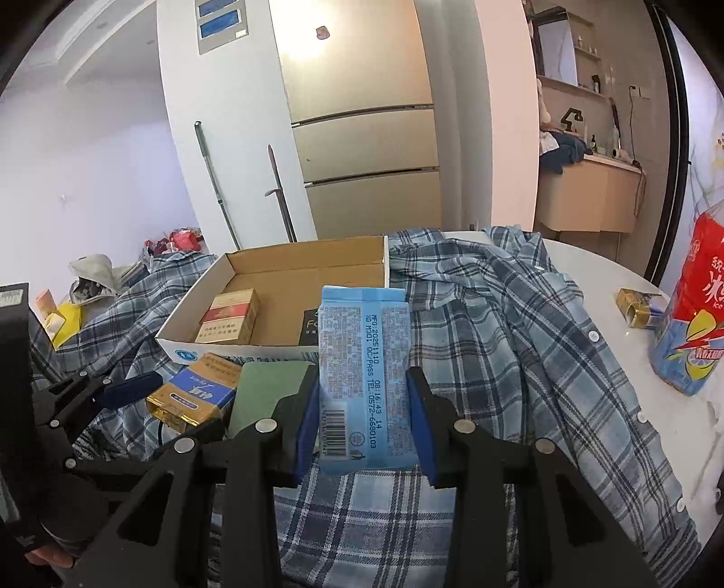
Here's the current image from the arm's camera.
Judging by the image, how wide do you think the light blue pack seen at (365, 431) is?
approximately 0.034 m
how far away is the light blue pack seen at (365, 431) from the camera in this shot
approximately 0.099 m
